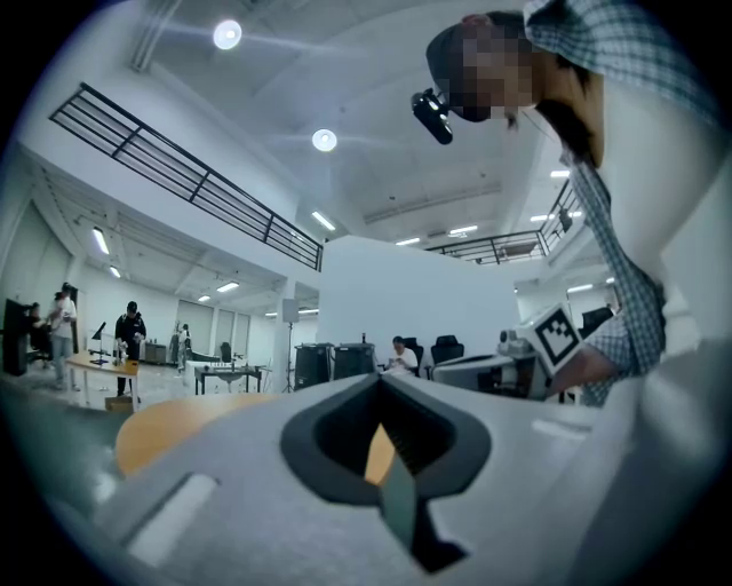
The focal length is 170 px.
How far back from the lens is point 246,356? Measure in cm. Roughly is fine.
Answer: 483 cm
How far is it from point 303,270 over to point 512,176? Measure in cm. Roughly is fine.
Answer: 569 cm
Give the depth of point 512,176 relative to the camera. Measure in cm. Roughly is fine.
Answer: 323 cm
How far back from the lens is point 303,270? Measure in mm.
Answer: 3326 mm
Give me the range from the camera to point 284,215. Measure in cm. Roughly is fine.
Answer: 320 cm
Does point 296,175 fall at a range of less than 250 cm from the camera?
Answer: no
